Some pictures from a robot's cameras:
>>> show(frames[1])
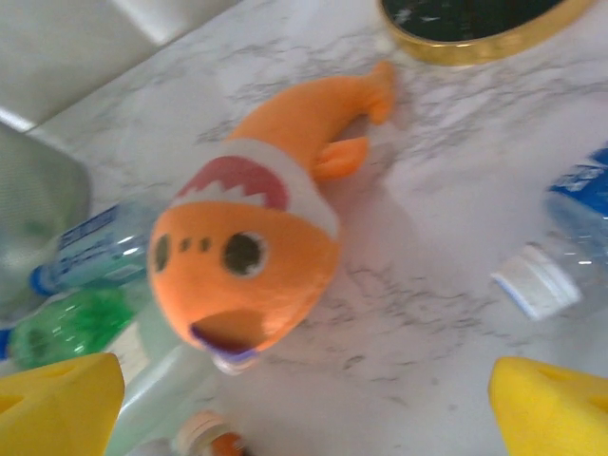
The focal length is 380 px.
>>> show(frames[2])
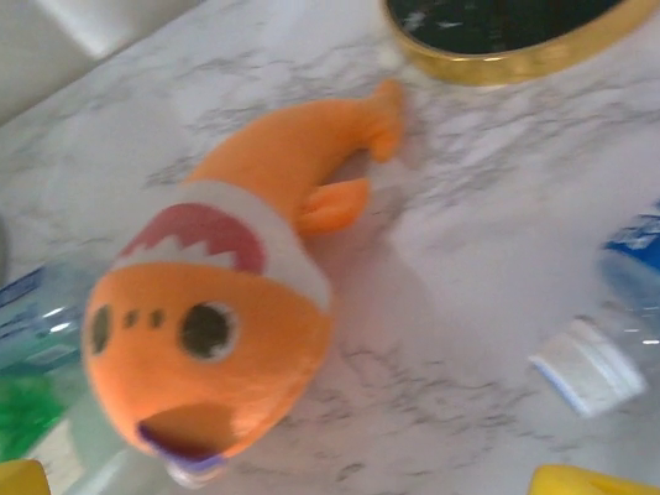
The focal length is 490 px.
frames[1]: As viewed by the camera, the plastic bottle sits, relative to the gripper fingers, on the left.
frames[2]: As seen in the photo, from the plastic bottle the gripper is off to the right.
